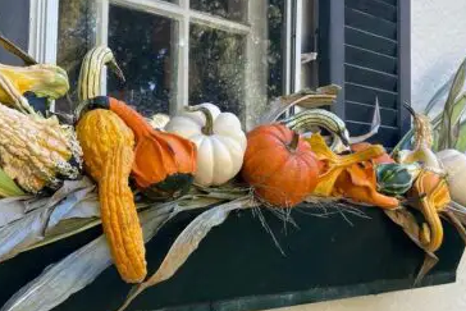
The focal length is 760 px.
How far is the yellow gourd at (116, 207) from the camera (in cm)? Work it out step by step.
Endpoints: (97, 108), (141, 281)
Real size ≈ 24.8 cm
Apparent size = √((141 - 97)² + (281 - 108)²) = 179 px
Distance from the camera = focal length × real size / apparent size = 760 × 24.8 / 179 = 105.3 cm
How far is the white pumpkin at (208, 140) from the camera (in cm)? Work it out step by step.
Endpoints: (186, 106), (228, 182)
Real size ≈ 14.5 cm
Apparent size = √((228 - 186)² + (182 - 106)²) = 87 px
Distance from the camera = focal length × real size / apparent size = 760 × 14.5 / 87 = 126.7 cm
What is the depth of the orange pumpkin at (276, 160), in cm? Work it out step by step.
Endpoints: (280, 123), (281, 208)
Real size ≈ 14.5 cm
Apparent size = √((281 - 280)² + (208 - 123)²) = 85 px
Distance from the camera = focal length × real size / apparent size = 760 × 14.5 / 85 = 129.6 cm
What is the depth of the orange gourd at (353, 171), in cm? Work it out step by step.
Endpoints: (307, 137), (399, 205)
Real size ≈ 22.4 cm
Apparent size = √((399 - 307)² + (205 - 137)²) = 114 px
Distance from the camera = focal length × real size / apparent size = 760 × 22.4 / 114 = 149.3 cm
